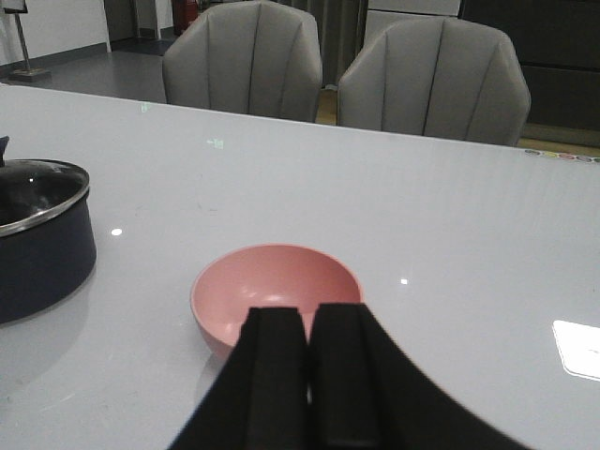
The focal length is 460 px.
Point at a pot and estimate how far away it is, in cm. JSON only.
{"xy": [47, 238], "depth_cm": 38.5}
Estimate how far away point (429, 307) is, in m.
0.44
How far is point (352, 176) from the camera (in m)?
0.70
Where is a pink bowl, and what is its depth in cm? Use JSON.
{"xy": [269, 274], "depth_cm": 41.3}
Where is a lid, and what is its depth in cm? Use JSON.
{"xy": [38, 187], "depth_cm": 49.7}
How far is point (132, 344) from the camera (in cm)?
38.4
